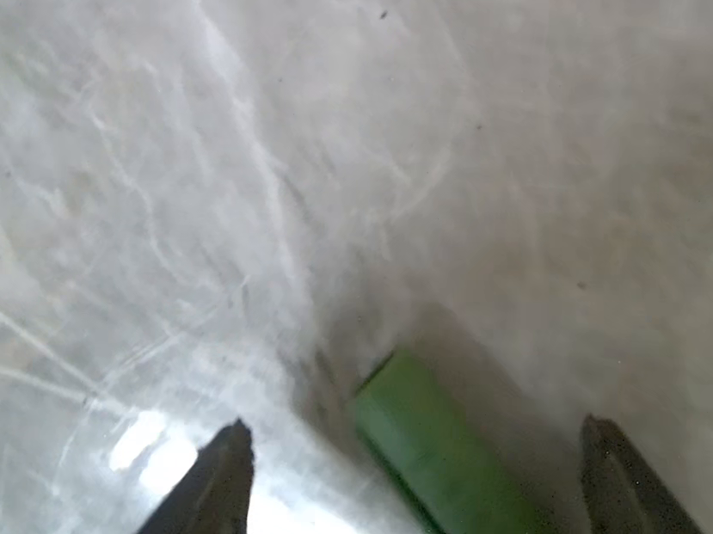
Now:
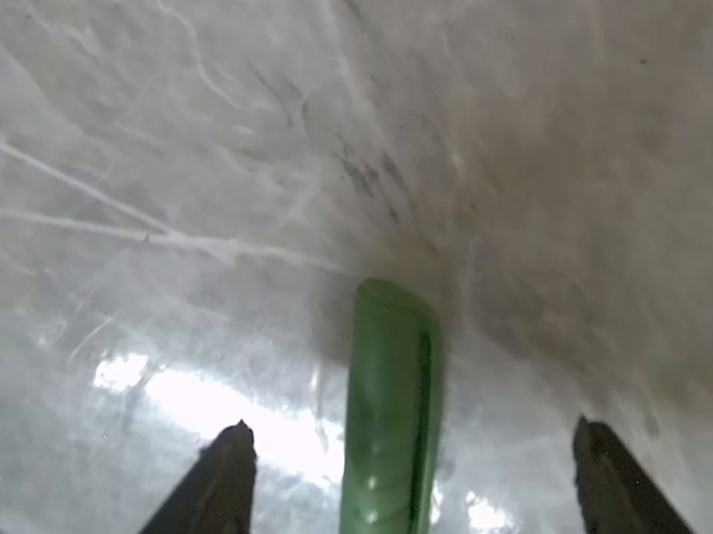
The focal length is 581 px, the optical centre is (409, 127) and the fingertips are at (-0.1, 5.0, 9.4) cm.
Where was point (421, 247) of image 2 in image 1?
[346, 448]
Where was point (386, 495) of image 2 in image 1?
out of view
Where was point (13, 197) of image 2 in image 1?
out of view
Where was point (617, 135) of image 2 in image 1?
[553, 359]
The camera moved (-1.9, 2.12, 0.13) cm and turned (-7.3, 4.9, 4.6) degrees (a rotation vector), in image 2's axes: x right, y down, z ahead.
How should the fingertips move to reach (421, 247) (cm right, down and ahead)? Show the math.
Match in image 1: (346, 448)
Lens distortion: small, but non-square pixels can throw off triangulation
Depth by eye ≈ 11.0 cm
Right of the camera ≈ 0.2 cm
Down from the camera ≈ 2.1 cm
Offset = (right, down, depth) - fingertips = (0.2, 2.1, 11.0) - (-0.1, 5.0, 9.4) = (0.3, -2.9, 1.6) cm
Between the fingers? no
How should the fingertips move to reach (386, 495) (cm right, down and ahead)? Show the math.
Match in image 1: out of view, so can't triangulate
Depth by eye ≈ 10.6 cm
Right of the camera ≈ -0.4 cm
Down from the camera ≈ 6.3 cm
Offset = (right, down, depth) - fingertips = (-0.4, 6.3, 10.6) - (-0.1, 5.0, 9.4) = (-0.3, 1.3, 1.2) cm
Between the fingers? maybe
